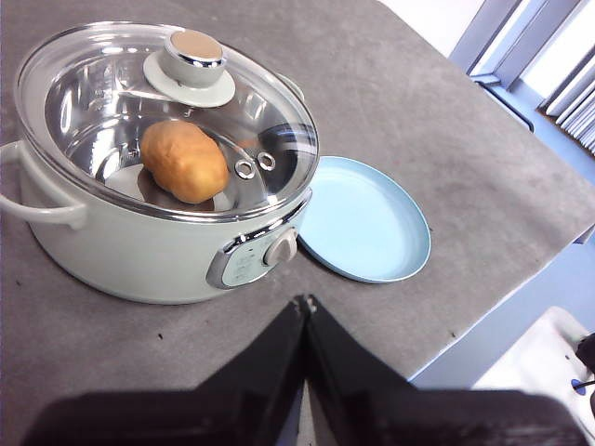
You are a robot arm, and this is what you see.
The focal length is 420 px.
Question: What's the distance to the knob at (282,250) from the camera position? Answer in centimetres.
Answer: 35.6 centimetres.

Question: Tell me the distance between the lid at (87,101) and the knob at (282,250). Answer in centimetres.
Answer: 21.8 centimetres.

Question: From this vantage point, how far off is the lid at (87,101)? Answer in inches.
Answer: 14.8 inches.

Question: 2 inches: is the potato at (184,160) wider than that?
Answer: Yes.

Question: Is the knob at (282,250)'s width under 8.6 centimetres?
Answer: Yes.

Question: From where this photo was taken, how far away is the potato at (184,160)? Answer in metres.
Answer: 0.362 metres.

